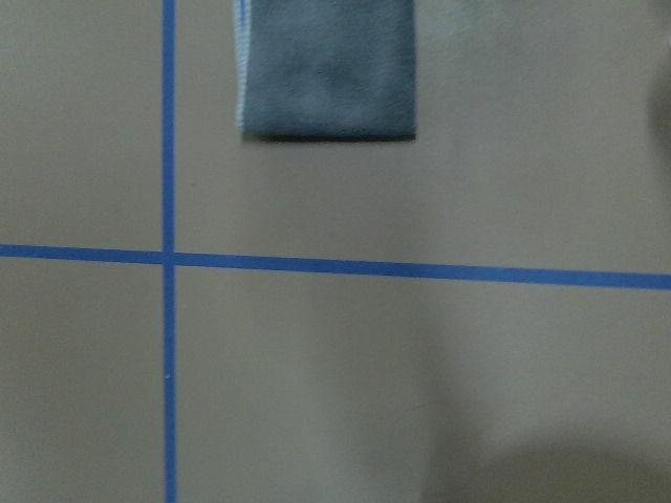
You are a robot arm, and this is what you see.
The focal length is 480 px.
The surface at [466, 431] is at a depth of 34.2 centimeters.
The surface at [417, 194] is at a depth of 33.6 centimeters.
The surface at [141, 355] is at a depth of 38.5 centimeters.
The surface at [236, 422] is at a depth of 37.4 centimeters.
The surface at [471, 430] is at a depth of 34.1 centimeters.
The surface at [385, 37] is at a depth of 32.1 centimeters.
